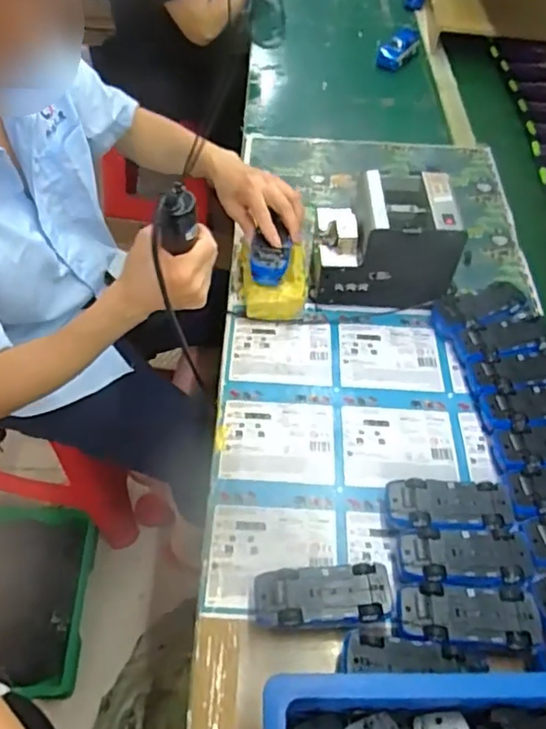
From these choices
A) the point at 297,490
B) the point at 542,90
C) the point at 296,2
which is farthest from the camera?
the point at 296,2

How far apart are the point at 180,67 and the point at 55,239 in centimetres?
105.2

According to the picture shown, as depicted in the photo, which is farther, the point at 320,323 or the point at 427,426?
the point at 320,323

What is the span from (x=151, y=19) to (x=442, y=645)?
5.507 ft

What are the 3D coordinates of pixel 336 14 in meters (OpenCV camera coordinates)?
(0.160, -0.882, 1.504)

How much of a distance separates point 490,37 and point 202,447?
1087 millimetres

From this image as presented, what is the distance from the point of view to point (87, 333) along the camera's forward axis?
0.683 meters

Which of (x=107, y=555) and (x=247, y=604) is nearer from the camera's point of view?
(x=247, y=604)

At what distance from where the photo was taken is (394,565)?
0.628 metres

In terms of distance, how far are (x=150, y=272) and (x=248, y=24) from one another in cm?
107.2

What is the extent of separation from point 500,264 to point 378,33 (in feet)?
2.472

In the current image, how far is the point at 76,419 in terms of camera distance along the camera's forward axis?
89.8 cm

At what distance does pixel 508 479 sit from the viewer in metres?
0.659

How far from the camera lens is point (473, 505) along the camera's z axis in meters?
0.628

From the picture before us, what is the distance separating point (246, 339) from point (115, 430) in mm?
263

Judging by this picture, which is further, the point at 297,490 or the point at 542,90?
the point at 542,90

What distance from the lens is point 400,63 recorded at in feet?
4.277

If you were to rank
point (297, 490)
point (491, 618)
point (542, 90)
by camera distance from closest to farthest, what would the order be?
point (491, 618) → point (297, 490) → point (542, 90)

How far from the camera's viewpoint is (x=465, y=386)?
78.3cm

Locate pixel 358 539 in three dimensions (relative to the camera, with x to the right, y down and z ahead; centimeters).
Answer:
(9.1, 18.7, 64.5)

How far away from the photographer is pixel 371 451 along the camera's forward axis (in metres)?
0.713

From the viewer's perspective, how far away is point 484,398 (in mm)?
731

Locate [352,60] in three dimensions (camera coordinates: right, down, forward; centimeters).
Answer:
(17.8, -67.9, 133.6)
